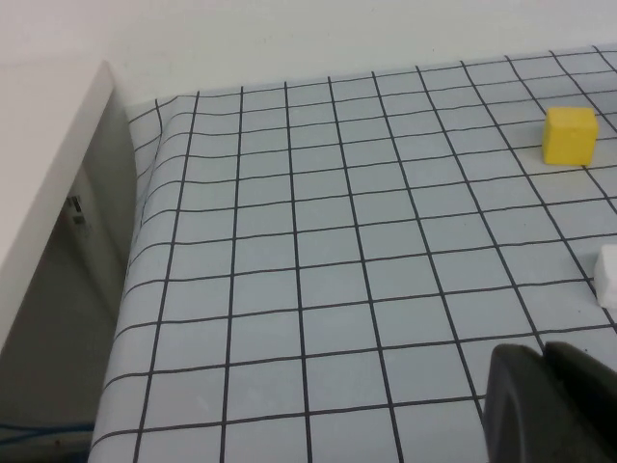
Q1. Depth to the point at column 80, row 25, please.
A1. 63 centimeters

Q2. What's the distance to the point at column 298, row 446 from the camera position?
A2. 33 centimeters

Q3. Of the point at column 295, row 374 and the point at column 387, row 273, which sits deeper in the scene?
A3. the point at column 387, row 273

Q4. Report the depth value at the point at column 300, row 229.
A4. 48 centimeters

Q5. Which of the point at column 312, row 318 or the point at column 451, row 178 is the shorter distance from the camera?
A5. the point at column 312, row 318

